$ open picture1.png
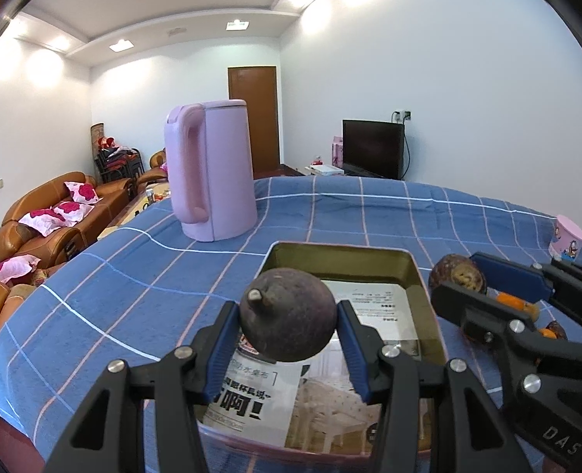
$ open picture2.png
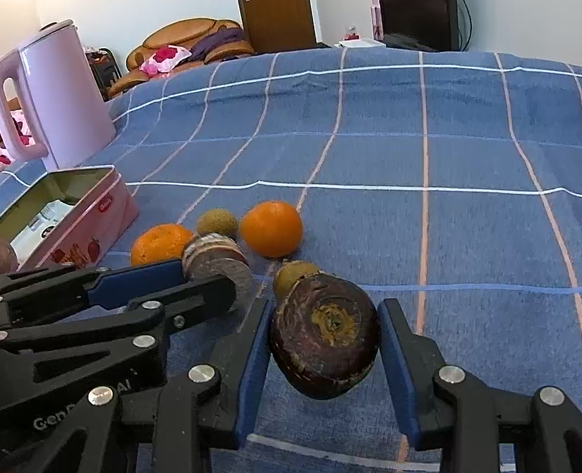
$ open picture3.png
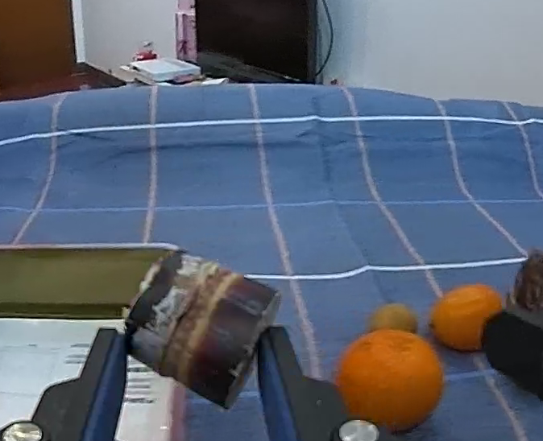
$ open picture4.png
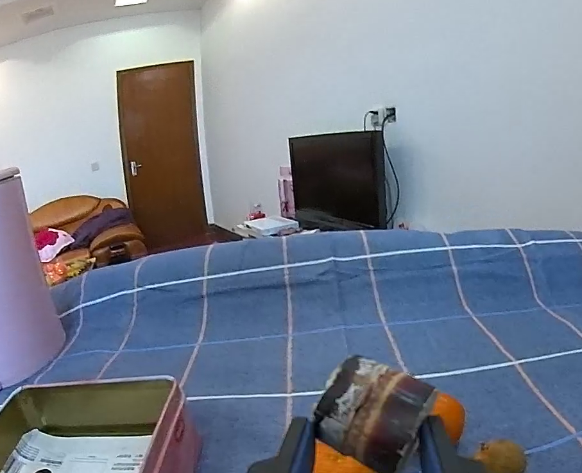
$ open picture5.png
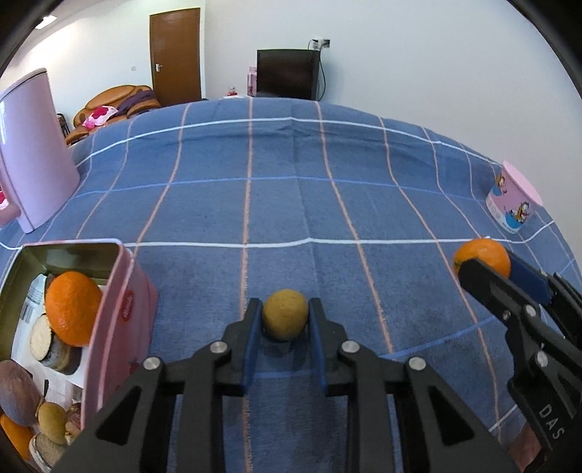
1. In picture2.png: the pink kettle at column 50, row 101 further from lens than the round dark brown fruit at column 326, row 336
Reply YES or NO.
YES.
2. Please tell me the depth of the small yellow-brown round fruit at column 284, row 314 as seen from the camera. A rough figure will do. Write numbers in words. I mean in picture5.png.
Ten centimetres.
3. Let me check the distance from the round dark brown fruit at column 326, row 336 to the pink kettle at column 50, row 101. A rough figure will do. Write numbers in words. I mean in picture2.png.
Fifty centimetres.
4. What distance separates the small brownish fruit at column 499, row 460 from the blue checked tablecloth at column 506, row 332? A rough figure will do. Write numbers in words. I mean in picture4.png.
Eighteen centimetres.
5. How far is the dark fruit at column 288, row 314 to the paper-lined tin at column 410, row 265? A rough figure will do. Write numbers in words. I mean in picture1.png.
Seventeen centimetres.
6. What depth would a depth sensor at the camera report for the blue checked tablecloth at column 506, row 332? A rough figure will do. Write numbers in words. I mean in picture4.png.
Thirty centimetres.
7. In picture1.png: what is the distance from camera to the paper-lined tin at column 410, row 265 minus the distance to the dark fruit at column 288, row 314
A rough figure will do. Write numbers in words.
Twelve centimetres.
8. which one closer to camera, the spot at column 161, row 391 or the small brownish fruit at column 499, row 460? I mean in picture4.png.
The small brownish fruit at column 499, row 460.
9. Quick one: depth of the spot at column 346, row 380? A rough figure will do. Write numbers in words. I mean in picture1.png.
Fifteen centimetres.
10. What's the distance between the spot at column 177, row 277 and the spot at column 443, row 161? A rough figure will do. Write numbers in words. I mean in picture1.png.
One hundred fifty-eight centimetres.
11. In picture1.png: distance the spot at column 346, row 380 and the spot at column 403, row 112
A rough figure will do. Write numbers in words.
One hundred eighty-four centimetres.
